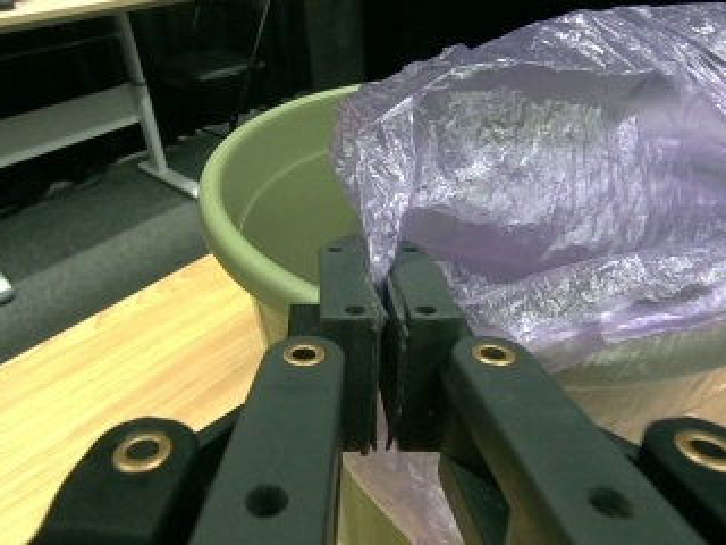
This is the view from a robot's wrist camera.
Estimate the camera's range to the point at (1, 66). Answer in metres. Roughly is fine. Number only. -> 1.6
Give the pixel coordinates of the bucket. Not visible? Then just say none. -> (268, 214)
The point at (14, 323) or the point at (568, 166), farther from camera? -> point at (14, 323)
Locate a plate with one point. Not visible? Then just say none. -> none
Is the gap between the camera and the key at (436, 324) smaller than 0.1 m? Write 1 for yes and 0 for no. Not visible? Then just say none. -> none
